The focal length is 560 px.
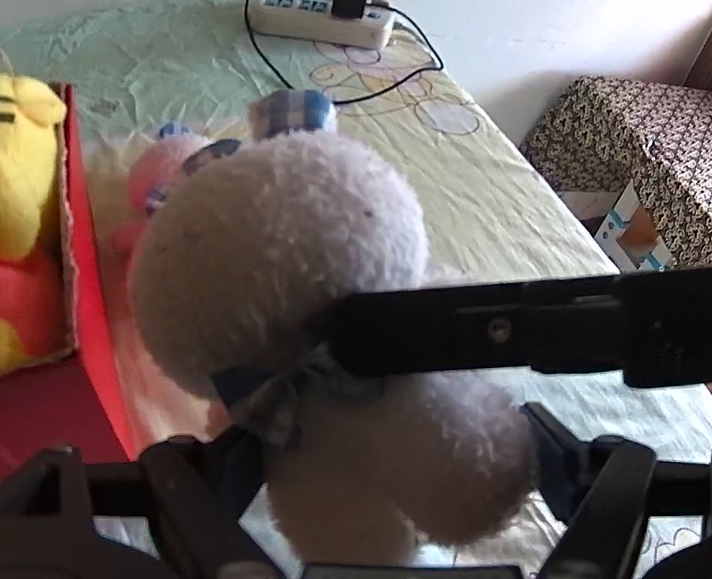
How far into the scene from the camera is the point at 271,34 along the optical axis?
59.8cm

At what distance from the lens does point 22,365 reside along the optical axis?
0.169 metres

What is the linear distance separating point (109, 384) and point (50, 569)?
21.0 centimetres

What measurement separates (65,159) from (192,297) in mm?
174

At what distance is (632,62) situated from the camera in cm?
105.8

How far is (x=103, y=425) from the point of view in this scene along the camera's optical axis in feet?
0.693

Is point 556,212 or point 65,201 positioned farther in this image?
point 556,212

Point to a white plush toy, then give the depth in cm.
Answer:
(283,243), 11.1 cm

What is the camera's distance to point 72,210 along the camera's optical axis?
0.222 m

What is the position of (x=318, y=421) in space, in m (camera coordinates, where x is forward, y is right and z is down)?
(0.117, -0.008, 0.028)

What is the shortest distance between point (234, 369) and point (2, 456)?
0.516ft

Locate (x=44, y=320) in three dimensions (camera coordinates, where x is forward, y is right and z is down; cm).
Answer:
(19.2, -12.1, 1.2)

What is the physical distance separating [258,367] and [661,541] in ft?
0.964

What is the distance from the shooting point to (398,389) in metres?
0.115

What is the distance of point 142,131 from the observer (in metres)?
0.457

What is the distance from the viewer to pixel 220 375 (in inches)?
4.71

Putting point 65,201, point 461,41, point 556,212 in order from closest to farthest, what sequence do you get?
point 65,201
point 556,212
point 461,41

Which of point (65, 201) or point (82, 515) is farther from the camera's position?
point (65, 201)
